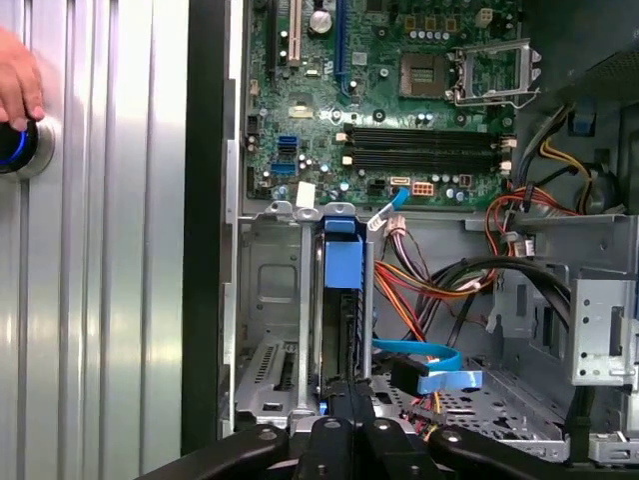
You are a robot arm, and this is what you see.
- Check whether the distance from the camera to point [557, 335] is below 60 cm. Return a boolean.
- true
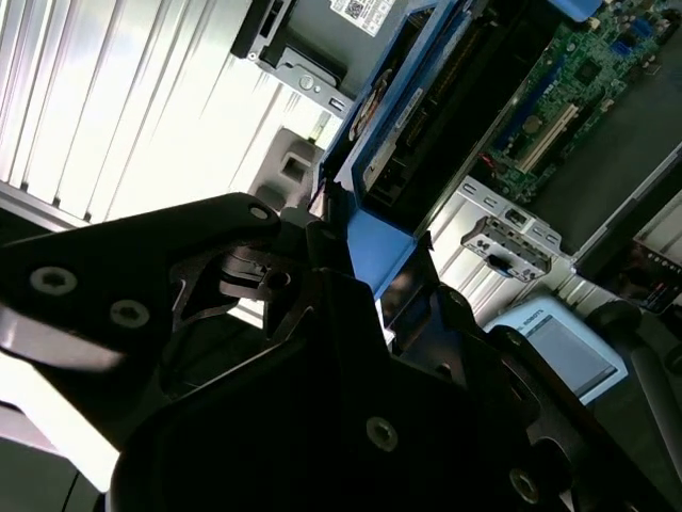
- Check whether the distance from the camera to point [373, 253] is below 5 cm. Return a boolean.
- false
